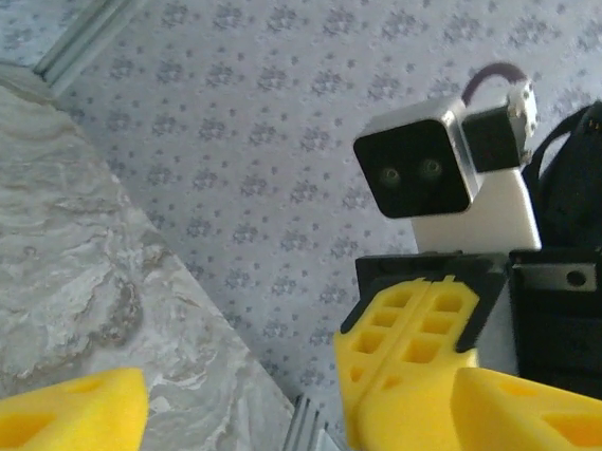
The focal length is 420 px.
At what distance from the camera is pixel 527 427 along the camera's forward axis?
65 mm

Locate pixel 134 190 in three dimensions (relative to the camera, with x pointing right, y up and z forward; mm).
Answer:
(-301, 63, 746)

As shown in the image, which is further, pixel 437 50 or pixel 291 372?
pixel 291 372

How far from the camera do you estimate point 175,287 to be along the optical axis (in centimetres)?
64.0

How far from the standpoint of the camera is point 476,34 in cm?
59.1

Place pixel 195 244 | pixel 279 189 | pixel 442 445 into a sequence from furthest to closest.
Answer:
pixel 195 244 > pixel 279 189 > pixel 442 445

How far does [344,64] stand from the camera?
0.63m

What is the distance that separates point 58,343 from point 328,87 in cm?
50.1

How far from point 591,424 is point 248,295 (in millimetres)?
707

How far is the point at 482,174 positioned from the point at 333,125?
0.51 meters

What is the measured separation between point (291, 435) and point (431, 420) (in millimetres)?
628

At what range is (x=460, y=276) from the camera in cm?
15.3

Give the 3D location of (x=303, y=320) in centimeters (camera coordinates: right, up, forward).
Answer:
(0.4, -17.2, 74.6)

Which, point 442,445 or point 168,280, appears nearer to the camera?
point 442,445

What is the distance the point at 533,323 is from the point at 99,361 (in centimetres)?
44.9

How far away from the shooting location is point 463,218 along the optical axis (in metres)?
0.18

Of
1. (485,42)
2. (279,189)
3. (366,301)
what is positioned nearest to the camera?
(366,301)

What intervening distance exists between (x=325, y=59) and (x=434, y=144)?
1.731ft

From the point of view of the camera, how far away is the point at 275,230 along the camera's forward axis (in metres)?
0.72

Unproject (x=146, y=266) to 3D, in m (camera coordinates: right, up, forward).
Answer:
(-0.231, -0.062, 0.613)

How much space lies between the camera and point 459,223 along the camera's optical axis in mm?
179

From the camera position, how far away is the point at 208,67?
67.0 centimetres
